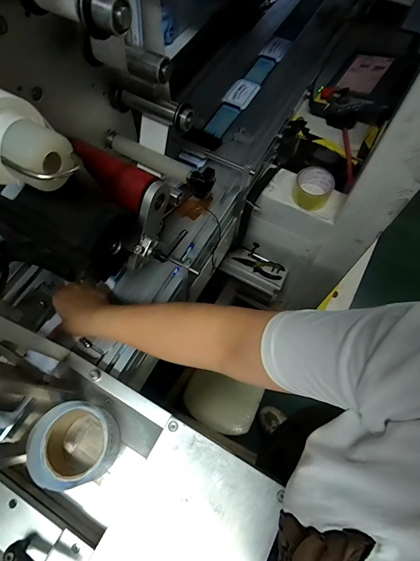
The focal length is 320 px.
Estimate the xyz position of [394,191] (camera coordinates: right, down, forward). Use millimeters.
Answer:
(329, -159, 572)

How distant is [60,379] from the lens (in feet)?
1.649

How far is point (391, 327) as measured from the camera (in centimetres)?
23.0

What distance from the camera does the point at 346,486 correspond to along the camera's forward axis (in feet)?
0.769

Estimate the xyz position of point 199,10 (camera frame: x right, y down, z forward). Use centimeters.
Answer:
(-3.4, -88.1, 104.5)

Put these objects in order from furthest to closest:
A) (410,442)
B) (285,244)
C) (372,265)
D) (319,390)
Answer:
(372,265) → (285,244) → (319,390) → (410,442)

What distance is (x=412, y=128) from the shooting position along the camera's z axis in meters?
0.459

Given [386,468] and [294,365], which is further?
[294,365]

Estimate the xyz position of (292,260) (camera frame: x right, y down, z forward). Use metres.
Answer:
(0.245, -0.059, 0.946)

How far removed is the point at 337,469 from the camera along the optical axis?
0.245 m

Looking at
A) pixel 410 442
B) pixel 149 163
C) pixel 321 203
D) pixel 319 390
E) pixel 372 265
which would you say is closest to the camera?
pixel 410 442

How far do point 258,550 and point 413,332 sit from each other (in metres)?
0.340

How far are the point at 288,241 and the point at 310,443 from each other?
0.668 m

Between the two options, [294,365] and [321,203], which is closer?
[294,365]

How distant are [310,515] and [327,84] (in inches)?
32.99

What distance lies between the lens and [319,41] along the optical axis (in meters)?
0.858

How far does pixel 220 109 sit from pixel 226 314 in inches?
23.15

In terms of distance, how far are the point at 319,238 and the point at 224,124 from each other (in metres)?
0.356

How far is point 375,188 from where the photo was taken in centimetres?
59.3

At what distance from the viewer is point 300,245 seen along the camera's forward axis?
0.872 m

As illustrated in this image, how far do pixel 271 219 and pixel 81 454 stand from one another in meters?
0.663

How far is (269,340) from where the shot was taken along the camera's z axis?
12.02 inches

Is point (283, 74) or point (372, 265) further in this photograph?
point (372, 265)
